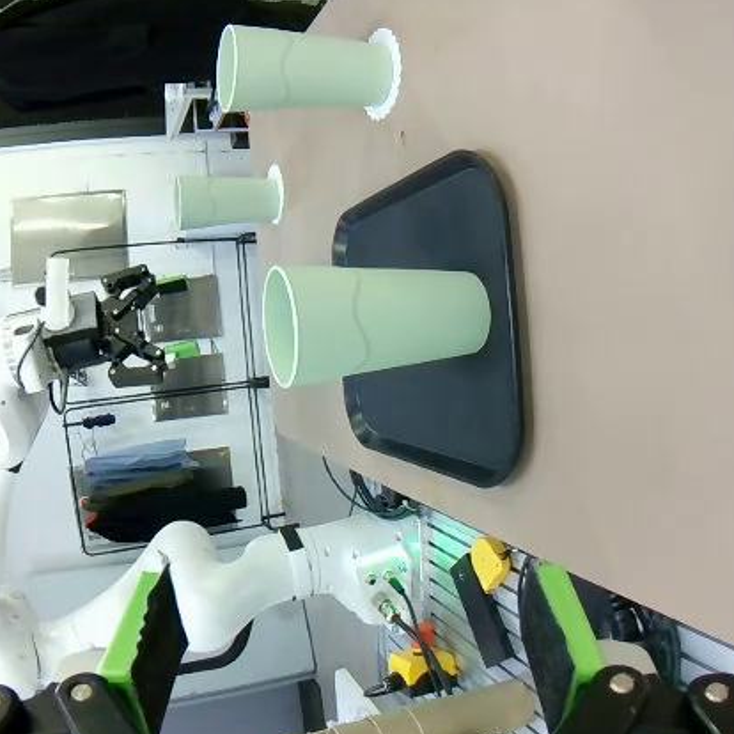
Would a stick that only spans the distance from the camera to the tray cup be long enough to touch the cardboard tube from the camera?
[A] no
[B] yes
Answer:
[A] no
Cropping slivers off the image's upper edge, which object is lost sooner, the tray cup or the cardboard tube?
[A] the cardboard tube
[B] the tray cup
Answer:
[B] the tray cup
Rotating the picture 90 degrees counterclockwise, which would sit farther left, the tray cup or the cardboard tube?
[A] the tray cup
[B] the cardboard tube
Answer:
[A] the tray cup
